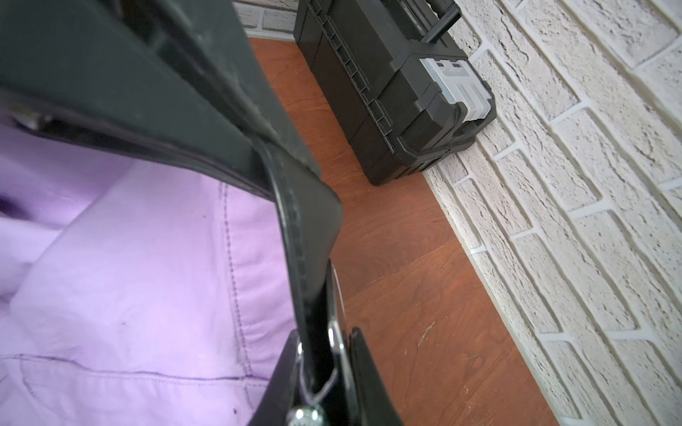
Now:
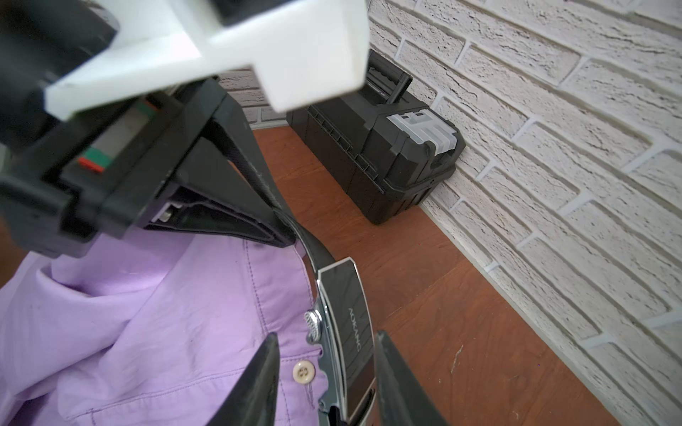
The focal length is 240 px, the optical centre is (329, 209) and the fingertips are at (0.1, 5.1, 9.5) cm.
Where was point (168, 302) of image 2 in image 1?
[89, 254]
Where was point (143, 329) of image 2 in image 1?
[51, 287]
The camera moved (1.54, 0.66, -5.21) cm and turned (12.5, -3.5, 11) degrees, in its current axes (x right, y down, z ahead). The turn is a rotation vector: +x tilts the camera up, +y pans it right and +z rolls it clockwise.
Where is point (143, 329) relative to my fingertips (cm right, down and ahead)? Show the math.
Same point in image 1: (51, 287)
Lens distortion: small
Without the rotation = (51, 287) rotated by (-12.5, 3.5, -11) degrees = (77, 398)
Disparity in y = 398 - 329 = 69 px
Pixels from centre = 398 - 209 = 189 px
Depth = (focal length · move down - pixels from centre · move ahead) / disparity = (240 · 0.66 - 189 · (-5.21)) / 69 = (158.4 - (-984.69)) / 69 = 1143.09 / 69 = 16.6 cm
Right of the camera ≈ -12.9 cm
Down from the camera ≈ 7.8 cm
From the fingertips = (right, down, depth) - fingertips = (-12.9, 7.8, 16.6) - (0.1, 5.1, 9.5) = (-13.0, 2.7, 7.1) cm
If I closed now, would that point be between the fingertips? no
